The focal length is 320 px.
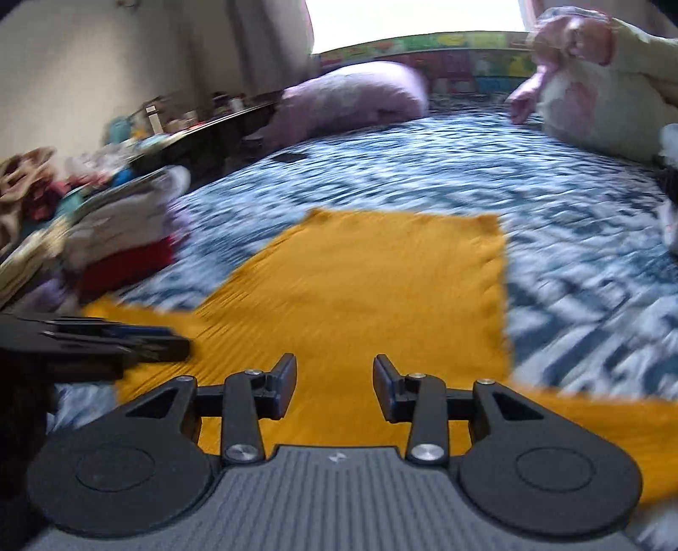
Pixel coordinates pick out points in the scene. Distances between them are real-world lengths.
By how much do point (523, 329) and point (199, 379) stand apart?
26.9 cm

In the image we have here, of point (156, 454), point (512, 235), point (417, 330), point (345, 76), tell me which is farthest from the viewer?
point (345, 76)

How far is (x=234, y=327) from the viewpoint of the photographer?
0.285 meters

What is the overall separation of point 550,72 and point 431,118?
1.901ft

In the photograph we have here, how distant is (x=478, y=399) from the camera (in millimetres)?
78

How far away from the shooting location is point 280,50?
144.6cm

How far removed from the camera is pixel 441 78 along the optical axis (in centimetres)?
132.4

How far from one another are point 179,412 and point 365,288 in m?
0.237

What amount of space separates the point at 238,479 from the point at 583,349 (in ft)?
0.840

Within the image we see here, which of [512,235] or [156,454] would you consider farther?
[512,235]

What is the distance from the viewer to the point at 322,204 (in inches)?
20.83

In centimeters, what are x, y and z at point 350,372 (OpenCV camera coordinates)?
(1.1, 6.1, 22.0)

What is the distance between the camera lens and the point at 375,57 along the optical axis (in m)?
1.362

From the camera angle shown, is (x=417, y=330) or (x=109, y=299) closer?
(x=417, y=330)

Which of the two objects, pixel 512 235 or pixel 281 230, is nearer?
pixel 512 235

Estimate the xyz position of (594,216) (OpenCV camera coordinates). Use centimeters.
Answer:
(36.6, -9.9, 32.7)

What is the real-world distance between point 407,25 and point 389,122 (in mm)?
771

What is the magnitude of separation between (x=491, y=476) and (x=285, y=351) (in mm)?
215

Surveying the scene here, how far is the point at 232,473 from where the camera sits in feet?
0.161

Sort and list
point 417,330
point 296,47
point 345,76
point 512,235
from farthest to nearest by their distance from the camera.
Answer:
point 296,47
point 345,76
point 512,235
point 417,330

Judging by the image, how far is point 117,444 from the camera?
1.94 inches

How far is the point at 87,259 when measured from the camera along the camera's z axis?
1.395ft

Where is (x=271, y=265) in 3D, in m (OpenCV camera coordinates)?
(-0.074, -0.024, 0.360)
